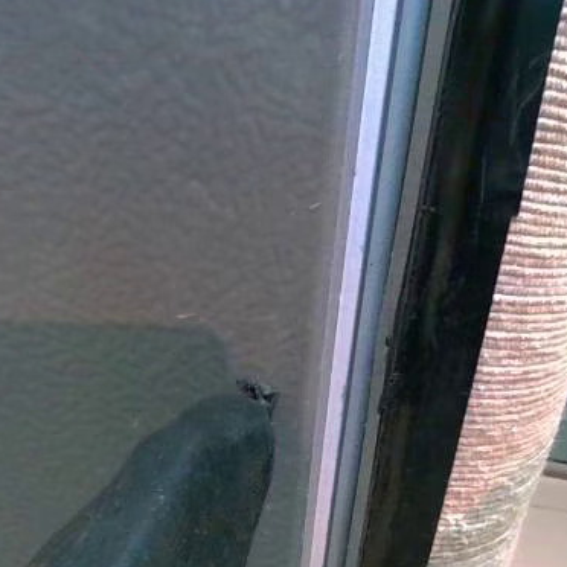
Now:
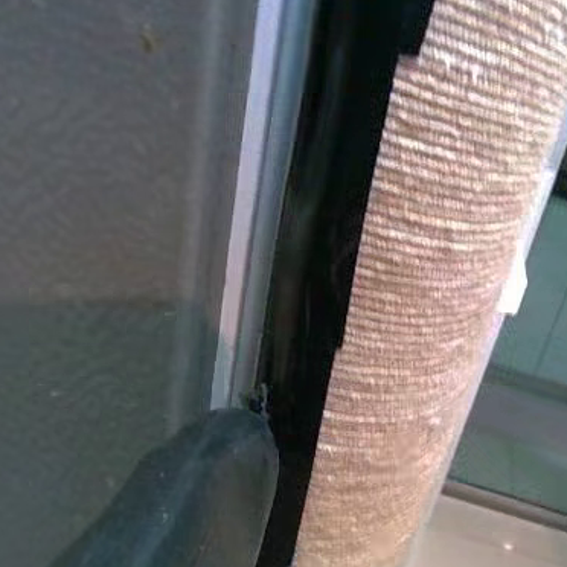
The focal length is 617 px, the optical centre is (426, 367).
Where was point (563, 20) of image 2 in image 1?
out of view
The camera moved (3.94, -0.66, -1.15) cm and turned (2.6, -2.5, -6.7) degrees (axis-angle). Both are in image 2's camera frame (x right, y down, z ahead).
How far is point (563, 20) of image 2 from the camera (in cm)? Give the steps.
Match in image 1: out of view, so can't triangulate
Estimated depth ≈ 9.0 cm
